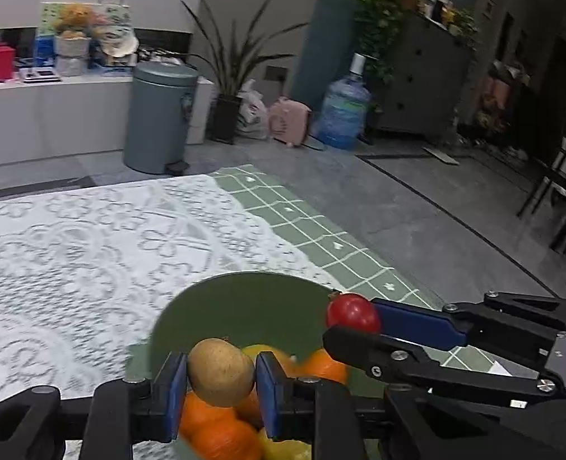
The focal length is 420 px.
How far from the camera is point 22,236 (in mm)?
408

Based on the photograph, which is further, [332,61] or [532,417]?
[332,61]

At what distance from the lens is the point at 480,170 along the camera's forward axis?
3.379 metres

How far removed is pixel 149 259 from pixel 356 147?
2303mm

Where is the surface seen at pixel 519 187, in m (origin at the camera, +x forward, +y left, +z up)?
(3.448, -2.222, 0.432)

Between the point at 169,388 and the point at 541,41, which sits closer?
the point at 169,388

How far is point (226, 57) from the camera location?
190.9cm

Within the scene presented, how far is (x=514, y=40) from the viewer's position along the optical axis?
424.1 centimetres

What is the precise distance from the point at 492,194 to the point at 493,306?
9.908 feet

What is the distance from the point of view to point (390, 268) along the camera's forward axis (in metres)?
0.574

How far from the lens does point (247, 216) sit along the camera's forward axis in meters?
0.587

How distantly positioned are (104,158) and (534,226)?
2.698 metres

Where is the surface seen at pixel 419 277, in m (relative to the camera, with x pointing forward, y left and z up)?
(1.452, -0.496, -0.164)

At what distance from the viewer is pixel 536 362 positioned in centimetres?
15.7

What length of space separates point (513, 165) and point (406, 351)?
5.035 m

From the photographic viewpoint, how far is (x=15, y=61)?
52.66 inches

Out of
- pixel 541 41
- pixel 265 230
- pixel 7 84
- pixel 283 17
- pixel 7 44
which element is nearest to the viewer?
pixel 265 230

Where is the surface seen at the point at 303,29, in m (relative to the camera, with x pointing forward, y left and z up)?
(2.250, -0.148, 1.168)

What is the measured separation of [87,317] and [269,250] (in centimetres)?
25.0

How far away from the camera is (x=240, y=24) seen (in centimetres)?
194.9

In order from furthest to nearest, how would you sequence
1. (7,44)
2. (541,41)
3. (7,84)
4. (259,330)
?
(541,41), (7,44), (7,84), (259,330)

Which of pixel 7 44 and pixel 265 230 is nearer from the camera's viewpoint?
pixel 265 230

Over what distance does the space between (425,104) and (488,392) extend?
10.533 ft
